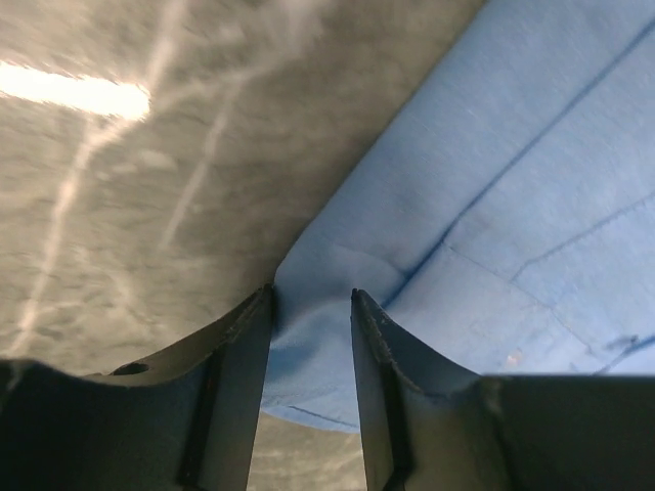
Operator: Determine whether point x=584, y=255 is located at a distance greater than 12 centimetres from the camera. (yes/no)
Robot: yes
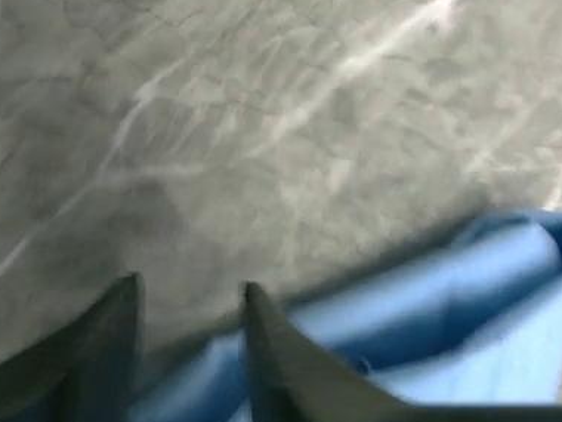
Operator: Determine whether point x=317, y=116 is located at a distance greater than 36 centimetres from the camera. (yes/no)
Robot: no
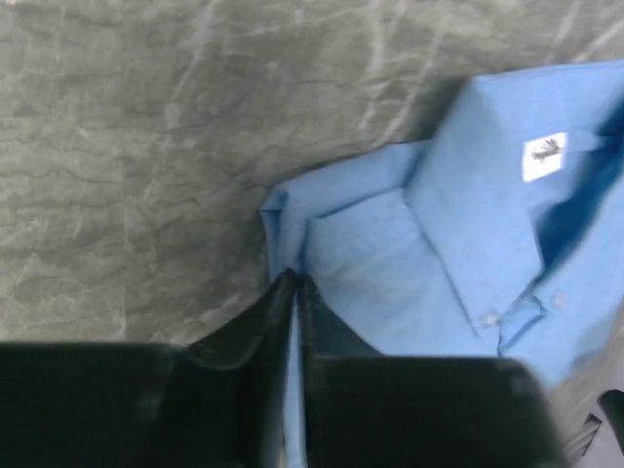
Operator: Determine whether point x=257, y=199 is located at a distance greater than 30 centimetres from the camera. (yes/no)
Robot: no
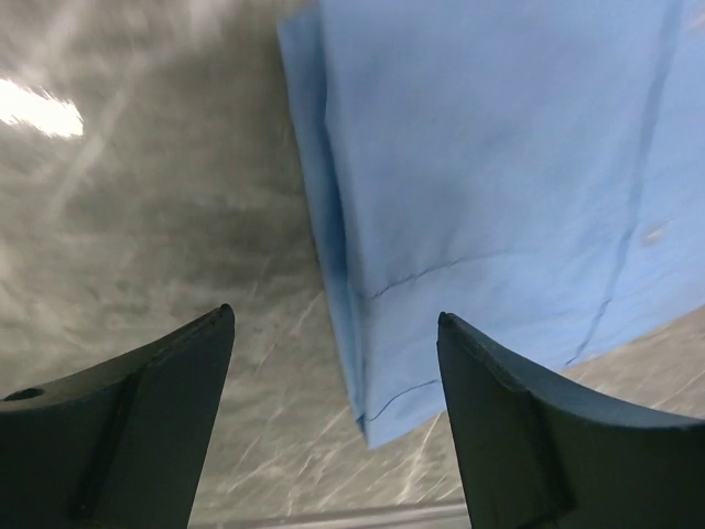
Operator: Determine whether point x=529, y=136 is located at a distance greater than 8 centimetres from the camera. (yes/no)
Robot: yes
